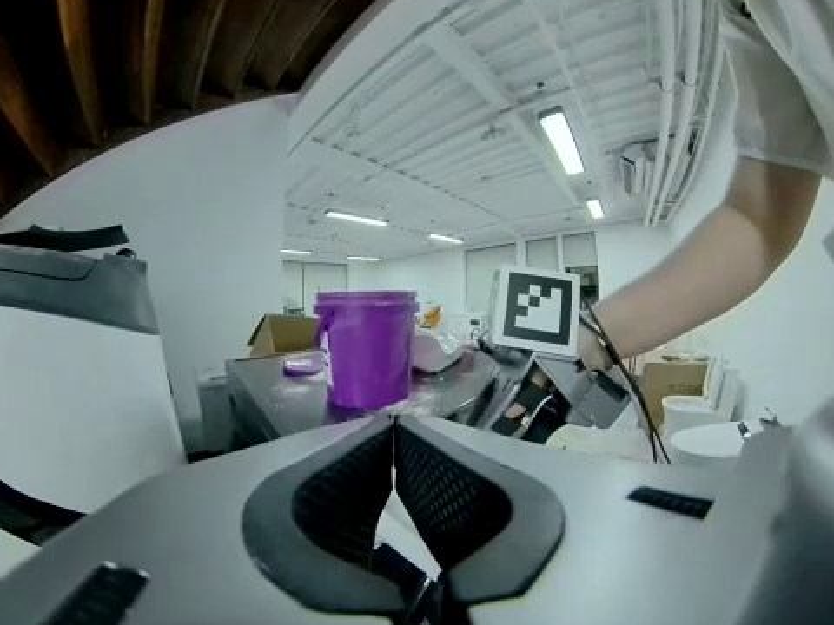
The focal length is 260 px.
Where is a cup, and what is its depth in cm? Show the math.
Location: (365, 346)
Edge pixels: (328, 352), (410, 349)
Size in pixels = √((410 − 328)² + (352 − 349)²) = 82 px
Actual size ≈ 11.7 cm
Distance from the camera = focal length × actual size / size in pixels = 260 × 11.7 / 82 = 37.1 cm
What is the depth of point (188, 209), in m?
1.275
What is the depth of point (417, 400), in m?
0.367
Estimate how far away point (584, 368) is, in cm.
16.1
